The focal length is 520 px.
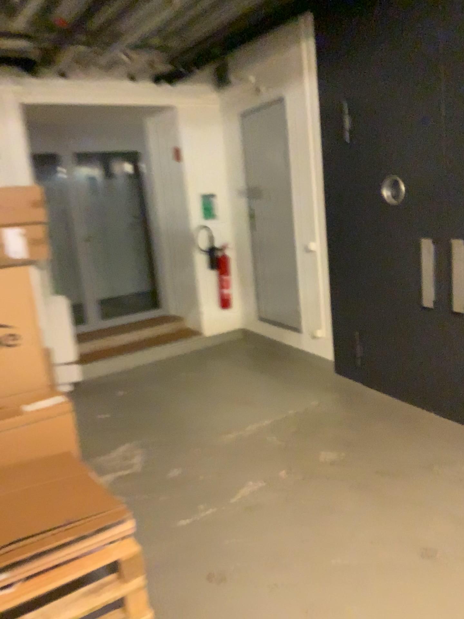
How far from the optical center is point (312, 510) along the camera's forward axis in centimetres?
263

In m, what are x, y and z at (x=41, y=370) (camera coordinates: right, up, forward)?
(-0.96, -0.34, 2.62)

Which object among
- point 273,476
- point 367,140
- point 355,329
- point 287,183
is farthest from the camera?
point 287,183

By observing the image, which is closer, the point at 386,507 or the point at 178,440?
the point at 386,507

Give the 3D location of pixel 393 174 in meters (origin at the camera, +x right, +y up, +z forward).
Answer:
(1.13, 0.89, 3.60)

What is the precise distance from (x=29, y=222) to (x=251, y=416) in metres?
2.05

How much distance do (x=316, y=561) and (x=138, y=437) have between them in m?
1.74

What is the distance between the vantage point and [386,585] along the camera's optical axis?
2.09 metres

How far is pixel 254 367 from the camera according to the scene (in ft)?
16.2

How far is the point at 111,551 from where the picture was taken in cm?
164

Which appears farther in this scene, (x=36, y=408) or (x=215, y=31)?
(x=215, y=31)

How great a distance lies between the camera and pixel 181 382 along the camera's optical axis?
4734 millimetres

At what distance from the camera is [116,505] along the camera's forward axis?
65.7 inches

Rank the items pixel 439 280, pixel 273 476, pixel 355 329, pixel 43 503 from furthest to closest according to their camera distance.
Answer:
1. pixel 355 329
2. pixel 439 280
3. pixel 273 476
4. pixel 43 503

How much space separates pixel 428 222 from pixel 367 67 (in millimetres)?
1218

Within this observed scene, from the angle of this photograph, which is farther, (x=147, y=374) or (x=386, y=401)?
(x=147, y=374)

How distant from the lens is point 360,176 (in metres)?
3.94

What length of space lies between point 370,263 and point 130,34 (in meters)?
2.48

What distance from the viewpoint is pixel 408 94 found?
3367 millimetres

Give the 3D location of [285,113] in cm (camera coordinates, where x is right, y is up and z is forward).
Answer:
(49, 172, 470)

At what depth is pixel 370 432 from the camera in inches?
135

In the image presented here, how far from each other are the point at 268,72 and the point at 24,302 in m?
3.32

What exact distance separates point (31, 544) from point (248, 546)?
1.19m
